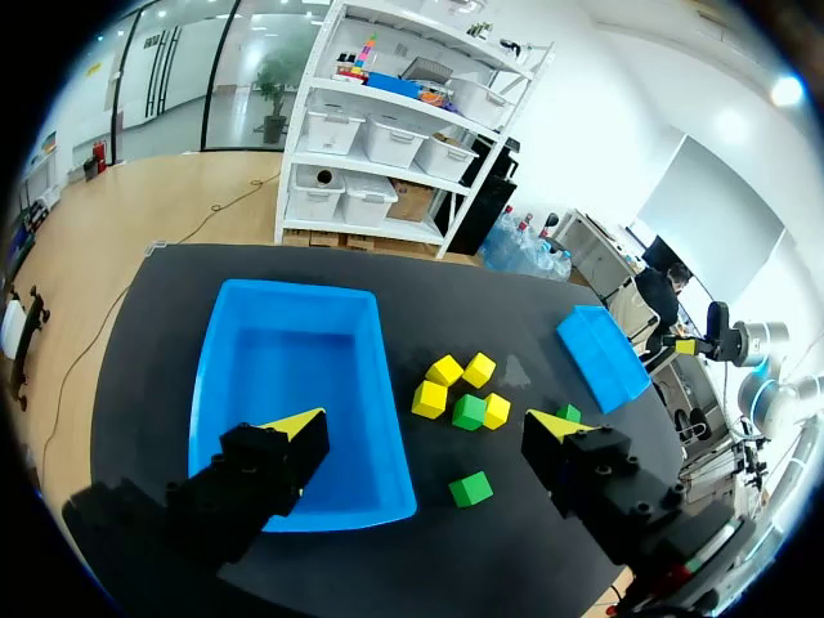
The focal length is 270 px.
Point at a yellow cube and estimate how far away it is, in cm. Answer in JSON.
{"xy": [430, 395], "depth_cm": 29.0}
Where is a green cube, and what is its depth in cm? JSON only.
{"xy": [470, 489], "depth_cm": 22.7}
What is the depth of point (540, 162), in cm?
189.5
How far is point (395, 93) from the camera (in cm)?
102.8
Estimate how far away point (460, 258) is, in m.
2.04
